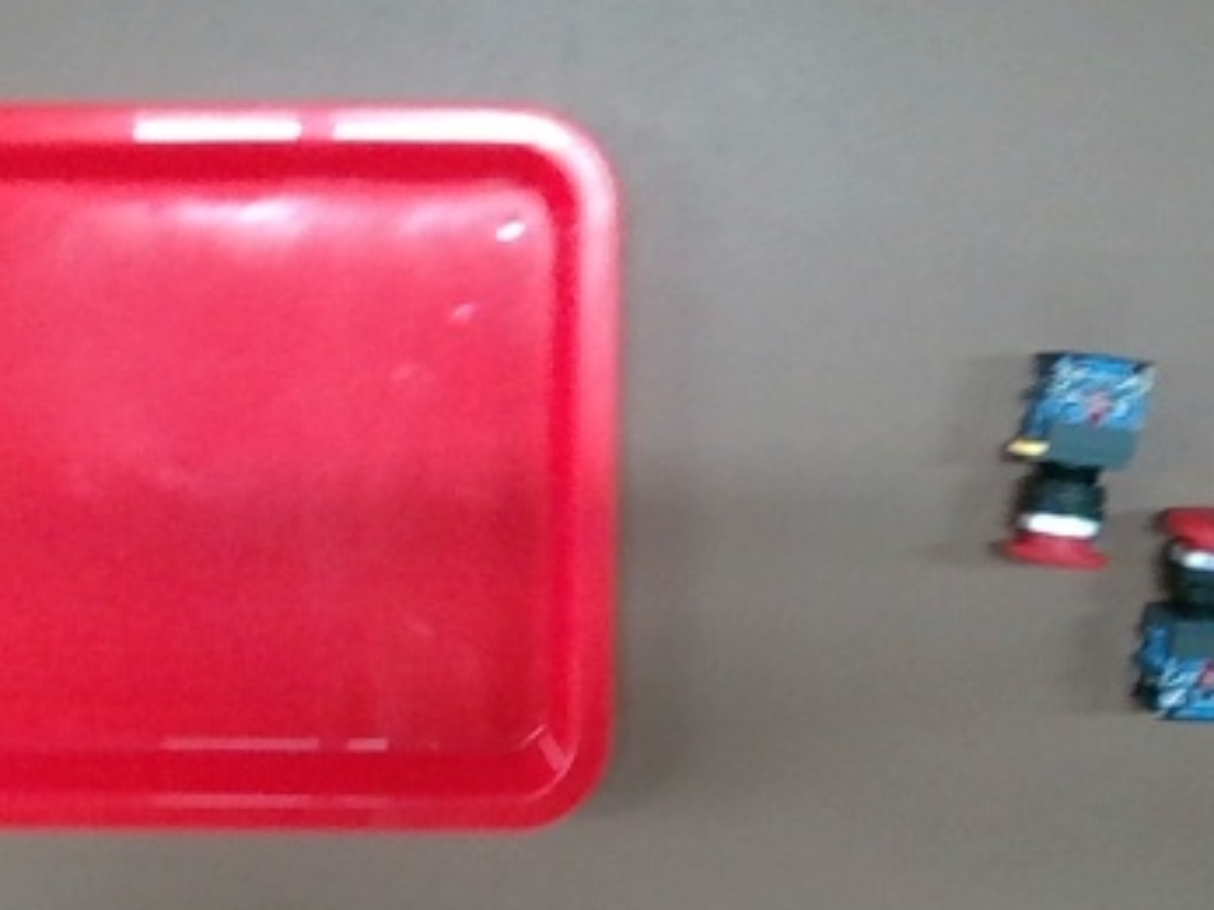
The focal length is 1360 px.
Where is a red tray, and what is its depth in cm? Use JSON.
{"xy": [148, 467], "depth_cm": 51.7}
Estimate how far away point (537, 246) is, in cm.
49.9
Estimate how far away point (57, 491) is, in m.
0.52
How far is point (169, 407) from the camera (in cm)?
51.2
